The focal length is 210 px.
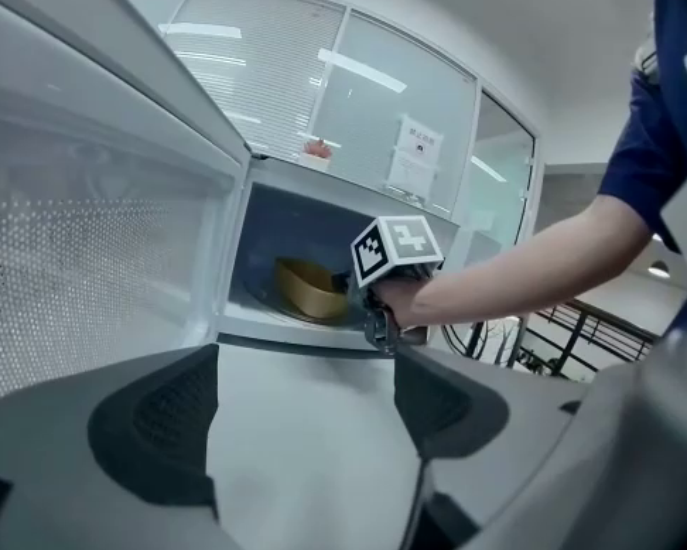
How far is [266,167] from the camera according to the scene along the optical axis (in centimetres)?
21.4

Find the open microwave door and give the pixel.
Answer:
[20, 239]

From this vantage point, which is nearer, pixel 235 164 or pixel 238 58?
pixel 235 164

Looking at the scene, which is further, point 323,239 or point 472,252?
point 323,239

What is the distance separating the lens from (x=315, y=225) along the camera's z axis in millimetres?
529

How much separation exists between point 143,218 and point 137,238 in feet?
0.035

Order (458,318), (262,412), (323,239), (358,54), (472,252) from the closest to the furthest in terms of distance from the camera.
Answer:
(262,412) < (458,318) < (472,252) < (323,239) < (358,54)

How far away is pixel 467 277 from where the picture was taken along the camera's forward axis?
22.7 cm

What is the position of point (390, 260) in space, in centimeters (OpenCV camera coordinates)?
(5.0, -1.4, 22.6)

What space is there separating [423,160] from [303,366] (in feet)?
4.605

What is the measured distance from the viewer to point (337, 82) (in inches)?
37.06

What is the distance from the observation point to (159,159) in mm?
66

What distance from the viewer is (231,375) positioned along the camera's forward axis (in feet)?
0.736

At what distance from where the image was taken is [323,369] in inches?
11.85

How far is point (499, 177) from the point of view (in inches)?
64.44

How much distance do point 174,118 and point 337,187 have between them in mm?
208

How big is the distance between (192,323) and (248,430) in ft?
0.397

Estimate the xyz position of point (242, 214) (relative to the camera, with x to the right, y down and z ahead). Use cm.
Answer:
(-11.7, -7.0, 22.3)
